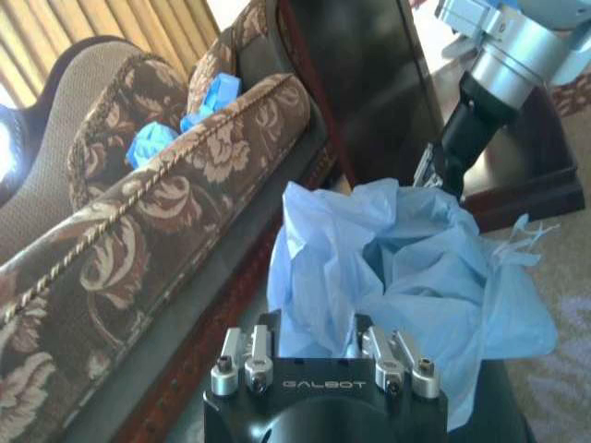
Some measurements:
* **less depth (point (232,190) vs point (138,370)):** point (138,370)
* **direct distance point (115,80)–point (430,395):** 166.9 centimeters
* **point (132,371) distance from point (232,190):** 39.4 centimeters
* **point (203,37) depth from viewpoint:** 295.4 centimeters
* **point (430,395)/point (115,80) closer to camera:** point (430,395)
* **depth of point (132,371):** 63.9 centimeters
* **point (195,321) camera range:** 76.9 centimeters
